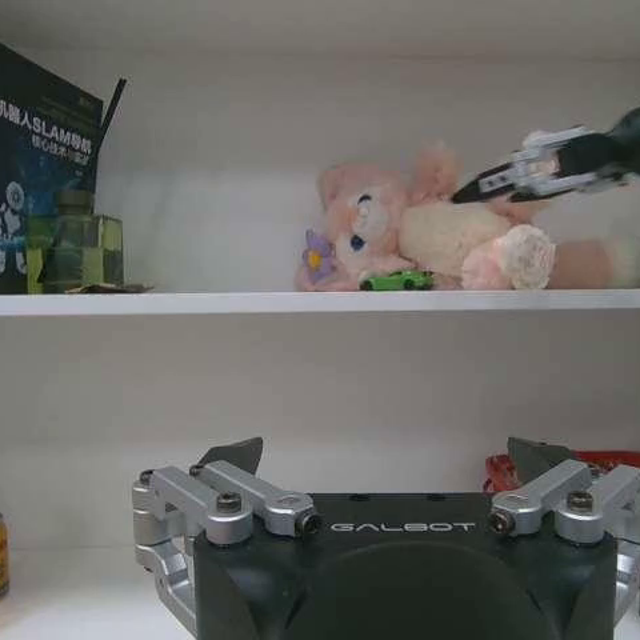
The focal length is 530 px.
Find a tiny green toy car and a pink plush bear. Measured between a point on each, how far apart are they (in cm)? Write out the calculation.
Tiny green toy car: at (398, 280), depth ~ 55.5 cm
Pink plush bear: at (424, 234), depth ~ 61.0 cm
Offset across the image ~ 6.9 cm
Depth offset = 61.0 - 55.5 = 5.5 cm
Distance = sqrt(offset across the image**2 + depth offset**2) = sqrt(6.9**2 + 5.5**2) = 8.8 cm
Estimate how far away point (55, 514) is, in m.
0.715
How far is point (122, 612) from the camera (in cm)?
57.3
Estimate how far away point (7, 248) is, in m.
0.544
